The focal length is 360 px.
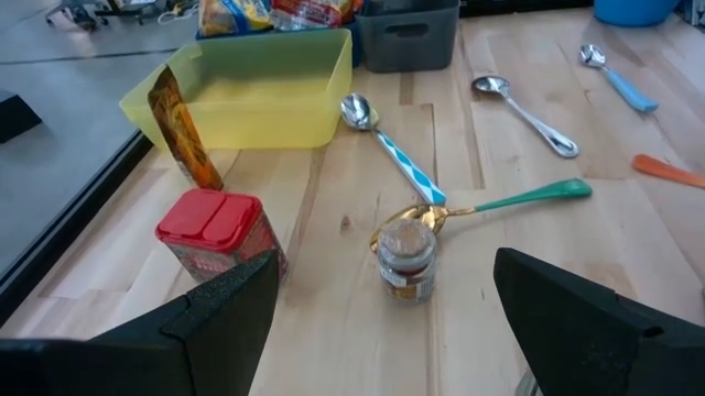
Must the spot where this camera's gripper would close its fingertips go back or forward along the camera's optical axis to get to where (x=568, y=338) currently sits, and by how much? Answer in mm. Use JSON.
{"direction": "back", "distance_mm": 34}

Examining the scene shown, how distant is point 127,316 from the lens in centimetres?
28.6

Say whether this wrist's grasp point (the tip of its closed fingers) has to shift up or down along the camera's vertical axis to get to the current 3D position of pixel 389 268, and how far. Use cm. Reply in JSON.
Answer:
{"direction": "down", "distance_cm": 2.6}

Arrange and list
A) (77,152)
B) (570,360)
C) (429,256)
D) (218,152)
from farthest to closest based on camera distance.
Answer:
(77,152), (218,152), (429,256), (570,360)

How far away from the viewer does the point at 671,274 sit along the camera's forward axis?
251mm

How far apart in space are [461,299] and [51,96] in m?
3.649

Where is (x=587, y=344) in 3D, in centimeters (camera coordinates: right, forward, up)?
(4.6, 7.0, -2.9)

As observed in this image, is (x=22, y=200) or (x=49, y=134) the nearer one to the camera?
(x=22, y=200)

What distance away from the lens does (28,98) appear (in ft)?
9.189

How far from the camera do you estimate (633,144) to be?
0.347m

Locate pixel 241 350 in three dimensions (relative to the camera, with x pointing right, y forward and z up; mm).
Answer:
(-26, 81, -34)

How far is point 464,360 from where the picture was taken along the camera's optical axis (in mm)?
229

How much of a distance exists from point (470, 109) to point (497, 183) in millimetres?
129

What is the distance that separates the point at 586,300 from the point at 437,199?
9.80 inches

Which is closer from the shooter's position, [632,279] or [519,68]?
[632,279]

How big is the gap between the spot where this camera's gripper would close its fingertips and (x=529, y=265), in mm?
39

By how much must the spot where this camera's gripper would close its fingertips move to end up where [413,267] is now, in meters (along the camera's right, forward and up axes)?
(0.027, 0.121, -0.024)

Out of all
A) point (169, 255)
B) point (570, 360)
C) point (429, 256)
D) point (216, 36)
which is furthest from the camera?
point (216, 36)

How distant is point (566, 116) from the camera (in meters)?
0.393

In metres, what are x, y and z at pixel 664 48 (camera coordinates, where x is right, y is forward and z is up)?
(0.408, 0.466, 0.201)

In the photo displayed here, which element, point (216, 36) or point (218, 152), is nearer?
point (218, 152)

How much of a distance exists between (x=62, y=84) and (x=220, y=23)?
10.941ft

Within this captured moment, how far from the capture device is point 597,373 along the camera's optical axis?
68mm

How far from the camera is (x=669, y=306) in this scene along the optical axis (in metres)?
0.235

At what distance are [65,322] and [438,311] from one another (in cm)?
29.9

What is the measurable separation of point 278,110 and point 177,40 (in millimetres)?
3579

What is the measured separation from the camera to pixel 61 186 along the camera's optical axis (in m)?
1.916
